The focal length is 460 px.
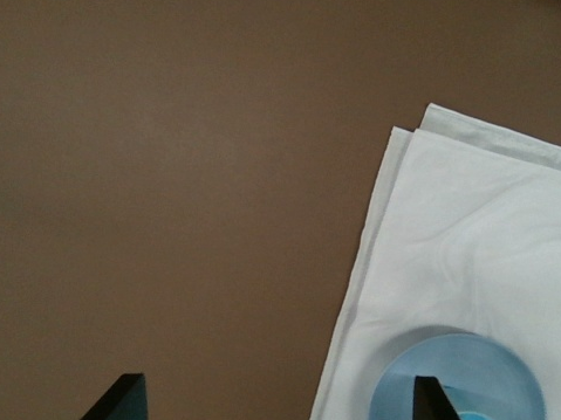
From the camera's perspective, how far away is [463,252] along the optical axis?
1.633 feet

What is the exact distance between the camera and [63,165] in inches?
21.00

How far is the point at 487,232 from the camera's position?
49.5 centimetres

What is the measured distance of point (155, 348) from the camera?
20.81 inches

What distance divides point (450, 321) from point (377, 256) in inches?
4.38

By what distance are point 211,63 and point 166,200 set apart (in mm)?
161

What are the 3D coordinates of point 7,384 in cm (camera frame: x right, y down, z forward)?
(-32.1, 20.6, 54.1)

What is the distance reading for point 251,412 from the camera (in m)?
0.520

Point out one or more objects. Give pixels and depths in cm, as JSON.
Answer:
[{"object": "blue plate", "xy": [457, 373], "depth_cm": 49.6}]

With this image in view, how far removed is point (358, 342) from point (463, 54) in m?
0.343

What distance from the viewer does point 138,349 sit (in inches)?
20.87

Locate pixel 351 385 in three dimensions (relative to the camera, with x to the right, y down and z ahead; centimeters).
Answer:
(8.2, 20.3, 51.0)

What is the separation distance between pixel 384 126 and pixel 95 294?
0.382 metres

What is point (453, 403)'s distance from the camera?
19.55 inches

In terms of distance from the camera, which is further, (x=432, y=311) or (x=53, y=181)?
(x=53, y=181)

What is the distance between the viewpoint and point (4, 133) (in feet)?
1.765

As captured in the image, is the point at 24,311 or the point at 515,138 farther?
the point at 24,311
